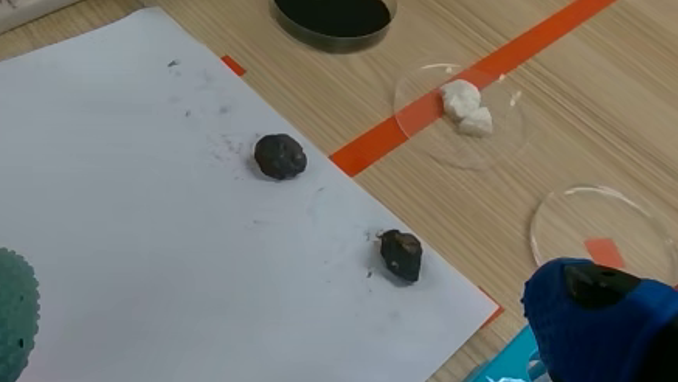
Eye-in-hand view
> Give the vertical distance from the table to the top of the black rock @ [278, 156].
roughly 1.6 cm
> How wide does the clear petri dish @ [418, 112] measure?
roughly 8.9 cm
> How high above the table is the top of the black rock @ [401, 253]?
roughly 1.8 cm
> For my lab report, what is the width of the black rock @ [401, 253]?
roughly 2.1 cm
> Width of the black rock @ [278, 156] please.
roughly 2.8 cm
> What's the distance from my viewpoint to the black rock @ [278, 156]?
roughly 34.5 cm
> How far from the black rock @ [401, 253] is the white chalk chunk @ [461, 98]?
roughly 13.3 cm
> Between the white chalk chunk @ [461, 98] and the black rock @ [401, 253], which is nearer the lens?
the black rock
